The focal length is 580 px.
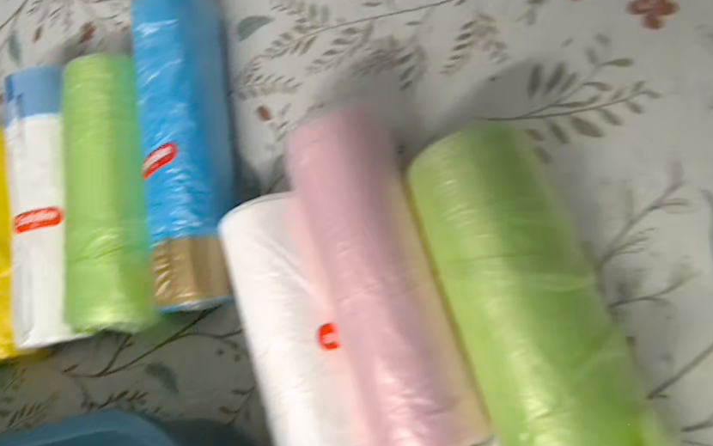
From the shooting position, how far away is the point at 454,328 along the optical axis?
213 millimetres

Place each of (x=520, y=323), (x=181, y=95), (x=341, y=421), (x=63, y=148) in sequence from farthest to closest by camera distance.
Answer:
1. (x=63, y=148)
2. (x=181, y=95)
3. (x=341, y=421)
4. (x=520, y=323)

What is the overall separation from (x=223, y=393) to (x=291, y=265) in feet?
0.30

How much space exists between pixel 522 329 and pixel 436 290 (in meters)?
0.03

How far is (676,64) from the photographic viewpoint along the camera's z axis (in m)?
0.23

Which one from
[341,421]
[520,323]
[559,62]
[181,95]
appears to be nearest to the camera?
[520,323]

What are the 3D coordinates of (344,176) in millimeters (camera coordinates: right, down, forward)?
(-6, -18, 227)

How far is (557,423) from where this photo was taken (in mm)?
188

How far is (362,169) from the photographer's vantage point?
0.23 metres

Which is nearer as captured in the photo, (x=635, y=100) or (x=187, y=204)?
(x=635, y=100)

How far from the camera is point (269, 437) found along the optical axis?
0.28 meters

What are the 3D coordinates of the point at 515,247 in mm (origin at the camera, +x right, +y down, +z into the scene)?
(53, 7, 200)

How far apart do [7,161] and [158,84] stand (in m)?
0.11

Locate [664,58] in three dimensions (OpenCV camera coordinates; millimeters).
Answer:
(119, -61, 231)

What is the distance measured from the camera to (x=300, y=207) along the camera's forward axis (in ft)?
0.81

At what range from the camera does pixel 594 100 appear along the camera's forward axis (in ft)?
0.79

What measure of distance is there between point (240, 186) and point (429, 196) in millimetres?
121

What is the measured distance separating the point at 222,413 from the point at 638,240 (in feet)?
0.67

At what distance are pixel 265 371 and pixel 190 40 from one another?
153 millimetres

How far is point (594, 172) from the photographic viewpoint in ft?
0.78

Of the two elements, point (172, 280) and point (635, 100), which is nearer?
point (635, 100)

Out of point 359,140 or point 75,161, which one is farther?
point 75,161

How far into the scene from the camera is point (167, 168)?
0.27 m
